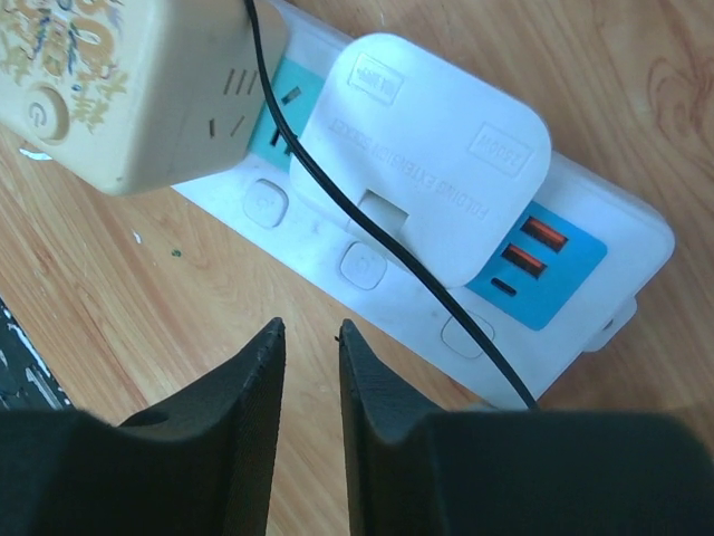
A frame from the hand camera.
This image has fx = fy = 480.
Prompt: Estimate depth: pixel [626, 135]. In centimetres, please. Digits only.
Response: 15.5

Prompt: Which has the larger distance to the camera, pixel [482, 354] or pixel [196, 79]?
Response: pixel [482, 354]

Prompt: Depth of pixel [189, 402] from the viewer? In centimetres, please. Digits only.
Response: 8.0

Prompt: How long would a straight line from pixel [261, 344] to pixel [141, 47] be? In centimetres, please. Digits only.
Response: 7.3

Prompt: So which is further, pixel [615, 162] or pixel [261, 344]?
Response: pixel [615, 162]

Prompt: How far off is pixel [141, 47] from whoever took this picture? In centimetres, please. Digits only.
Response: 10.3

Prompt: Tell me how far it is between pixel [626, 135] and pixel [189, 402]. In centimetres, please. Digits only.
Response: 15.0

